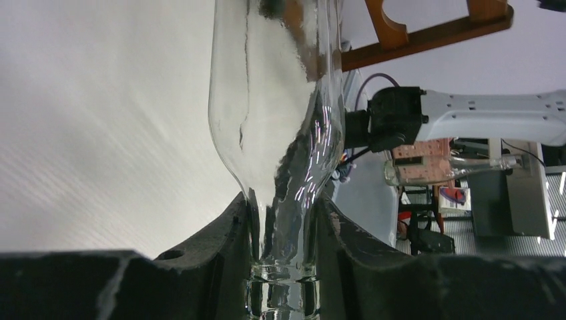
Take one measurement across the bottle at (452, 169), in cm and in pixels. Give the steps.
Actual size ≈ 6.9 cm
Edges: (452, 156), (453, 178)
Apparent size = √((453 − 452)² + (178 − 156)²) = 22 px
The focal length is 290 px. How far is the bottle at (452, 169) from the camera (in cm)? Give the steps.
Distance = focal length × actual size / apparent size = 290 × 6.9 / 22 = 91.0 cm
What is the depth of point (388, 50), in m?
0.418
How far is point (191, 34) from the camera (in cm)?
25.8
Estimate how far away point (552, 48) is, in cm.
58.0
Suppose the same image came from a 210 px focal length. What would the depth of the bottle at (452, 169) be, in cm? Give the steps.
Distance = focal length × actual size / apparent size = 210 × 6.9 / 22 = 65.9 cm
